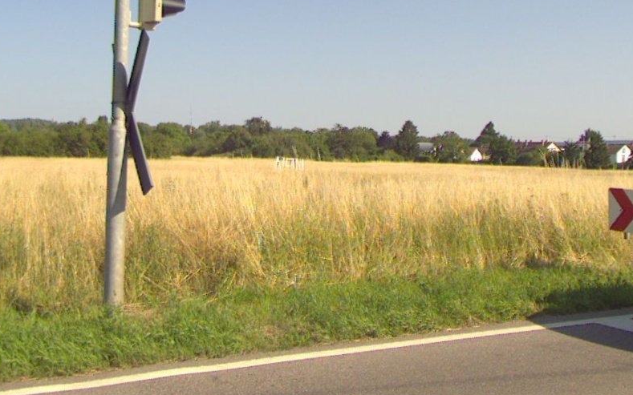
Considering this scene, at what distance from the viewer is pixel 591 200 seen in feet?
39.6

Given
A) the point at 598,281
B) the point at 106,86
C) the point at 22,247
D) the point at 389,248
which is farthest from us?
the point at 389,248

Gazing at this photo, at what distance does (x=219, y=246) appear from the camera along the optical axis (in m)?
7.99

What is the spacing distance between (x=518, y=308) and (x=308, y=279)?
6.40 ft

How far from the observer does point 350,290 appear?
7.30 metres

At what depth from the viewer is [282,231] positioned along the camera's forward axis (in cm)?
855

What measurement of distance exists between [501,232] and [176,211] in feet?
15.0

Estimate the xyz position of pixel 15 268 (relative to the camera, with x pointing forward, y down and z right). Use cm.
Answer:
(708, 63, -278)

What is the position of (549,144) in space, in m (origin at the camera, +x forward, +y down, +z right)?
(11.43, -0.72, 3.21)

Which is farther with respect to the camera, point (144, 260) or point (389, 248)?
point (389, 248)

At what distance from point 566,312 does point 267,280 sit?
8.86ft

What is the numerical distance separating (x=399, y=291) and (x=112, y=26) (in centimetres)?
337

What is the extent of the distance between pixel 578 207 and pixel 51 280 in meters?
7.66

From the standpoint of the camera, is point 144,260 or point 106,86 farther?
point 144,260

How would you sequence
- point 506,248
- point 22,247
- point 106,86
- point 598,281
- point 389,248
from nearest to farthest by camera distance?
point 106,86, point 22,247, point 598,281, point 389,248, point 506,248

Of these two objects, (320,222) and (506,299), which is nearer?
(506,299)

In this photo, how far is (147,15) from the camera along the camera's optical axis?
622 centimetres

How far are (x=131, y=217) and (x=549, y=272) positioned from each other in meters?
4.36

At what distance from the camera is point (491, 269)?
938cm

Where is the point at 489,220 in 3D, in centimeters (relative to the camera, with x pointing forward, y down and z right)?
(1114, 29, 232)

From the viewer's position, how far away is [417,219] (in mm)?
10226

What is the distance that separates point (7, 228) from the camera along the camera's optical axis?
7267mm

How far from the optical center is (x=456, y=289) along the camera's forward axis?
7.80 m
